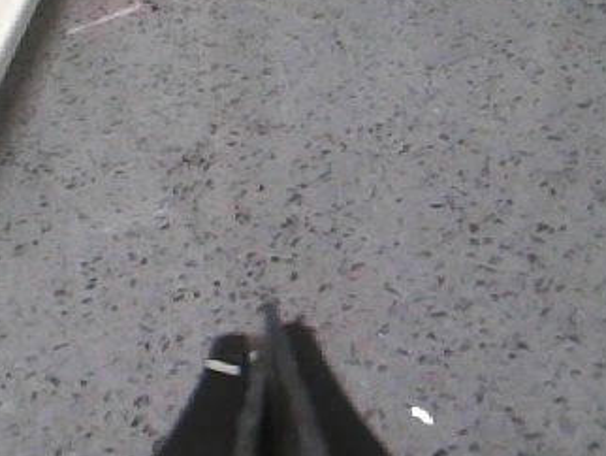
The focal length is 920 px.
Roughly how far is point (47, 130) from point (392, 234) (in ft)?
0.325

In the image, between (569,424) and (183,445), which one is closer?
(183,445)

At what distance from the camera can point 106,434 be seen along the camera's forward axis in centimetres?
17.0

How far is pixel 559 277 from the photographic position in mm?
197

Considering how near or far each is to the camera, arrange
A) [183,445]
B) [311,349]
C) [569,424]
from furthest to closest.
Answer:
[569,424] → [311,349] → [183,445]

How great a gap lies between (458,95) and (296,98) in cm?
4.4

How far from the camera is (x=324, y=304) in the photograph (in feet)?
0.634

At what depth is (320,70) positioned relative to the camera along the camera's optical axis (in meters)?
0.263

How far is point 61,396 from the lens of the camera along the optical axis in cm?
17.6

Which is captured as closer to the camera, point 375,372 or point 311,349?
point 311,349

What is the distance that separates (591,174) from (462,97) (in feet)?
0.142

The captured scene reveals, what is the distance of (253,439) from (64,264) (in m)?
0.126

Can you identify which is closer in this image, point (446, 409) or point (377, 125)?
point (446, 409)

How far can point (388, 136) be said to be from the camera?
23.7 centimetres

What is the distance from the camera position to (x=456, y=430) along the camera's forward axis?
6.66 inches

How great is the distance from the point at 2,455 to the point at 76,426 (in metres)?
0.013

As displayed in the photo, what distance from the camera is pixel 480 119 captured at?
24.3cm

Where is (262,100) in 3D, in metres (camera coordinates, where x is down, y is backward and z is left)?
(-0.035, -0.252, 0.011)

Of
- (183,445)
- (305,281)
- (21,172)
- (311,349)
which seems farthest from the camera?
(21,172)

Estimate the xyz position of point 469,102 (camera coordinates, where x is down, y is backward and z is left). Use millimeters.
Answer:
(-33, -248, -44)

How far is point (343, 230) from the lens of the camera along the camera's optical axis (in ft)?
0.690

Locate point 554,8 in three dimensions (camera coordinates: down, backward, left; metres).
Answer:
(-0.068, -0.288, -0.078)
